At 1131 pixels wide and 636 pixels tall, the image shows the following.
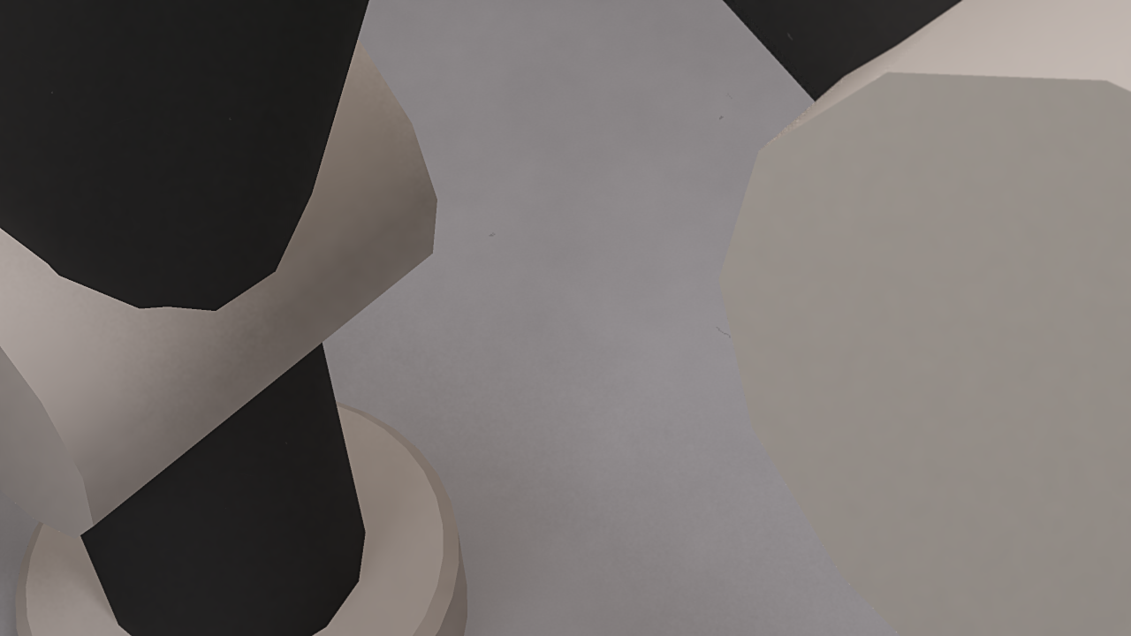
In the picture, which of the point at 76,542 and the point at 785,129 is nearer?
the point at 785,129

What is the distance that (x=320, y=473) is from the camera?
1.550 ft

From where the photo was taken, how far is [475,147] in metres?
0.68

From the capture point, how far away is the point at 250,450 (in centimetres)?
44.1

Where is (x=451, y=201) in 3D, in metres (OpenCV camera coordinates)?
(-0.041, -0.042, 0.664)

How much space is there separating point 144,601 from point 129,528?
34 mm

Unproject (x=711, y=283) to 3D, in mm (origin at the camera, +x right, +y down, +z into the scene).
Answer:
(50, -12, 631)

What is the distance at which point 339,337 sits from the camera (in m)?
0.62

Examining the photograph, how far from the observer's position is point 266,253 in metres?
0.38

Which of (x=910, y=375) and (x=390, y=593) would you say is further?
(x=390, y=593)

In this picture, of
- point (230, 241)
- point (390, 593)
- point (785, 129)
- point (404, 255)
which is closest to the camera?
point (785, 129)

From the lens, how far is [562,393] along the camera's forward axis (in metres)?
0.60

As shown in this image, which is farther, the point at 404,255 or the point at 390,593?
the point at 390,593

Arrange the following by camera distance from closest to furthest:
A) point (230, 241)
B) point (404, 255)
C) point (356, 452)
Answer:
point (230, 241) < point (404, 255) < point (356, 452)

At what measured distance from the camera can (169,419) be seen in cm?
39.3

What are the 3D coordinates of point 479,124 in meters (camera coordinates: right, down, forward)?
(-0.032, -0.072, 0.691)

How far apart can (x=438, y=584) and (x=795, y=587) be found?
4.28 inches

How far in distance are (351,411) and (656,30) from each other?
23.8 cm

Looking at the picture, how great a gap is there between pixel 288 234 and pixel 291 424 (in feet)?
0.24

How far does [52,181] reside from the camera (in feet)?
1.11

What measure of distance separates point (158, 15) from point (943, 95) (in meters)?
0.16

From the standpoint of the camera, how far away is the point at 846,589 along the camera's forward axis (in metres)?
0.55

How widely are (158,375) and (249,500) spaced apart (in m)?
0.07
